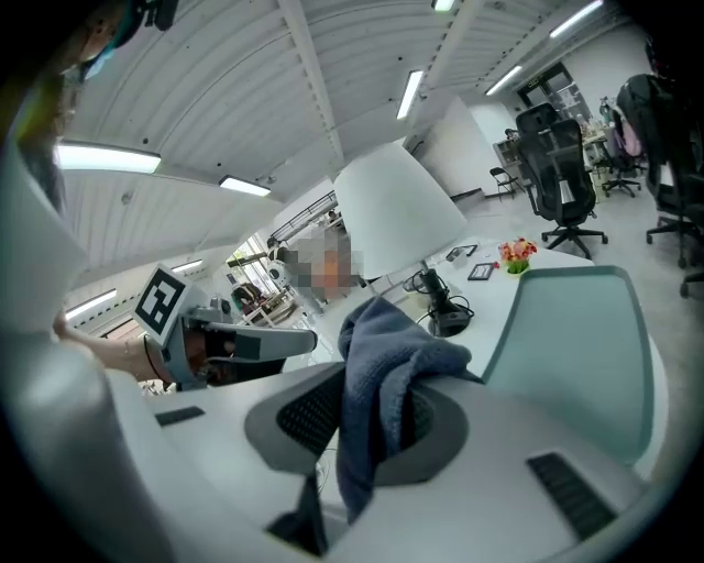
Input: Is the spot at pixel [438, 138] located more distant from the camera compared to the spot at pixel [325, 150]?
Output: yes
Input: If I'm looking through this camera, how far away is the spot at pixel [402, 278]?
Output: 7.9 ft
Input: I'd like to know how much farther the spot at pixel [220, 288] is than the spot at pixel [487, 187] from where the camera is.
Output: 4.4 ft
